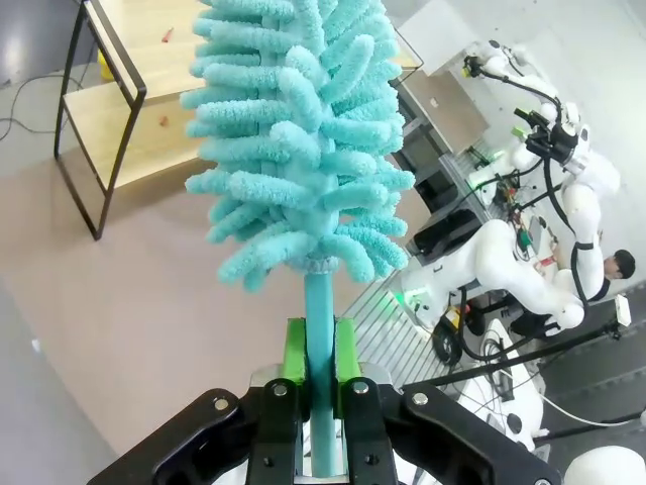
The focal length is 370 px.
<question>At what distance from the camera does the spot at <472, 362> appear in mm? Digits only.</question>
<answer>1261</answer>
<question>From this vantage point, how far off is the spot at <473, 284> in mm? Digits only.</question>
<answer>1166</answer>
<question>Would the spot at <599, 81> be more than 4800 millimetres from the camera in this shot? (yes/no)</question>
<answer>No</answer>
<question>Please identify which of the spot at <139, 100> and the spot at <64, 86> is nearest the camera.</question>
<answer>spot at <139, 100></answer>
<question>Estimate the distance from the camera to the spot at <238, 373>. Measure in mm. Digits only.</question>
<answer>651</answer>
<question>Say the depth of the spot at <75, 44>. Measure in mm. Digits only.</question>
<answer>371</answer>
